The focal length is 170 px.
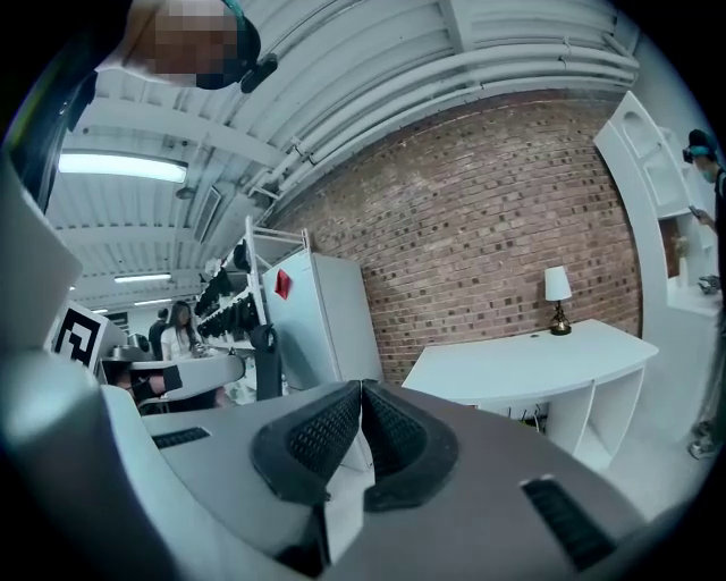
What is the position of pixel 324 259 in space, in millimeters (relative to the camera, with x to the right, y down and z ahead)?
(-239, -182, 1002)

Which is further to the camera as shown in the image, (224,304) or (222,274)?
(224,304)

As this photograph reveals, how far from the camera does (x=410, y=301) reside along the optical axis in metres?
1.243

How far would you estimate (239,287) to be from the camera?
6.167ft

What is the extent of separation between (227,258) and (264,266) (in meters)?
0.687

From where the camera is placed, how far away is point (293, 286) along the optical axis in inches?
37.23

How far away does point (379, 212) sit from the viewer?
1304 mm

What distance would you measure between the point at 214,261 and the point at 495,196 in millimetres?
3066

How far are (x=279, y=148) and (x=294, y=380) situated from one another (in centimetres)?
214.7

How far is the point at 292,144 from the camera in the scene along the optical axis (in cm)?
137.2

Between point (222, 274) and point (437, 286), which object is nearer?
point (437, 286)

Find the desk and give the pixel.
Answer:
[533,359]

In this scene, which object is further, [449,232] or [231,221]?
[231,221]

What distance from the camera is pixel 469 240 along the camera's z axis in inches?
39.90

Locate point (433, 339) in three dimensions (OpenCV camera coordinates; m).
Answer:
(0.500, 0.364, 1.171)

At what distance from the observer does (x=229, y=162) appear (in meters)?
1.277

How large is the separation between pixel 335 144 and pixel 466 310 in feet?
5.405

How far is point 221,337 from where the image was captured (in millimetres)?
1705
